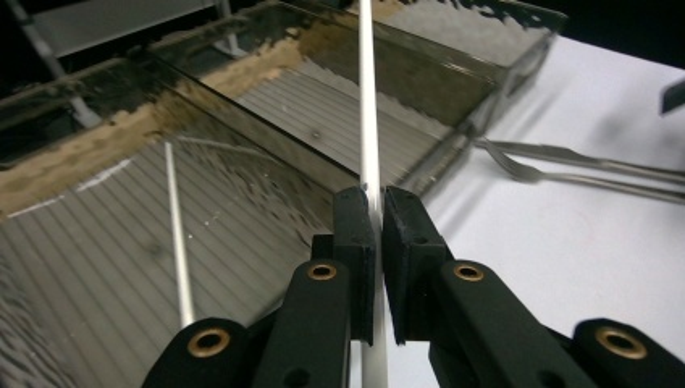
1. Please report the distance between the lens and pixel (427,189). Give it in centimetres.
26.5cm
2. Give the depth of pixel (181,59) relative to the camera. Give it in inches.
13.1in
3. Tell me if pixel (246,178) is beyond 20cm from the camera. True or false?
true
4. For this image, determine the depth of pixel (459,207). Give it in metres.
0.290m
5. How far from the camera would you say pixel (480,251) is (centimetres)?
26.3cm
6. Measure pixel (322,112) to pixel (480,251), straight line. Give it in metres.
0.210m
